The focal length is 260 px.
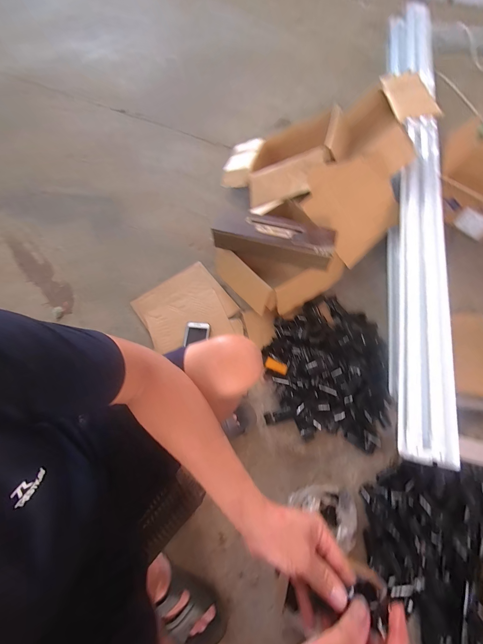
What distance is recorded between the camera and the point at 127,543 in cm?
45.4

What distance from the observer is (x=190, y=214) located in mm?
1176

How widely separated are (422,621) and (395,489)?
0.247m

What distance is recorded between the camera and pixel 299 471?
2.356 ft

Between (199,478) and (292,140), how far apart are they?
4.236ft

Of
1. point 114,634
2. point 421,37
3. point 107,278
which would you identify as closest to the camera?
point 114,634

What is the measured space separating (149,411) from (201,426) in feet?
0.248

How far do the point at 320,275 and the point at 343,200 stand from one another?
0.940ft

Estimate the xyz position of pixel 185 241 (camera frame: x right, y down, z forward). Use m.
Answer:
(-0.234, -0.339, 1.097)

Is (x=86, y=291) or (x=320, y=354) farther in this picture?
(x=86, y=291)

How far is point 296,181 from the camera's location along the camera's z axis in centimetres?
92.1

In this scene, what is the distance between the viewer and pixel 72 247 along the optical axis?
894 millimetres

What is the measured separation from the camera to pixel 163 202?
1239 millimetres

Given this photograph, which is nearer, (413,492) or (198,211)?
(413,492)

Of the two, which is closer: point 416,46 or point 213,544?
point 213,544

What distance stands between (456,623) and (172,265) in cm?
124.8

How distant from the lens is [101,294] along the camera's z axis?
3.261ft

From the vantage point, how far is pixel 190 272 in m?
1.011

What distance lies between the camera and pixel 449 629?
0.546 metres

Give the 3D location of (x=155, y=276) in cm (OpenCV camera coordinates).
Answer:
(-34.5, -18.4, 105.7)

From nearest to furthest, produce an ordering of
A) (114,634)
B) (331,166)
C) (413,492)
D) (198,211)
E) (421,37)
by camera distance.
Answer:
1. (114,634)
2. (413,492)
3. (331,166)
4. (198,211)
5. (421,37)

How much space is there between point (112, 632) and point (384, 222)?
1157mm

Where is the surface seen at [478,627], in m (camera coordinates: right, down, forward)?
(0.519, 0.668, 0.563)
